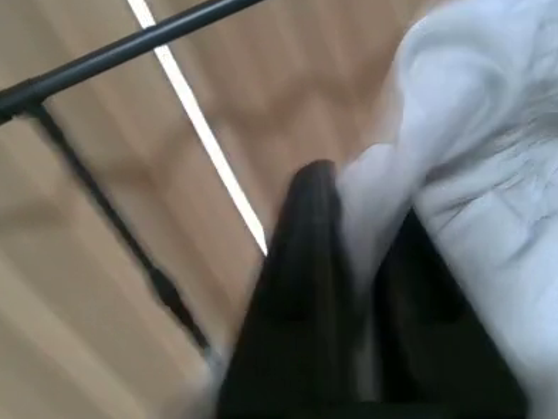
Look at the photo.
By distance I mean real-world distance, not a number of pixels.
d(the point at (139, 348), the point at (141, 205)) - 303 mm
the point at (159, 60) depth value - 648 mm
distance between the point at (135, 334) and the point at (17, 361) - 205 mm
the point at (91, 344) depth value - 869 mm
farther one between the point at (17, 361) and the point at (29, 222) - The point at (17, 361)
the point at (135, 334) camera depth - 876 mm
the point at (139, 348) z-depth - 895 mm
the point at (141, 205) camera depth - 762 mm
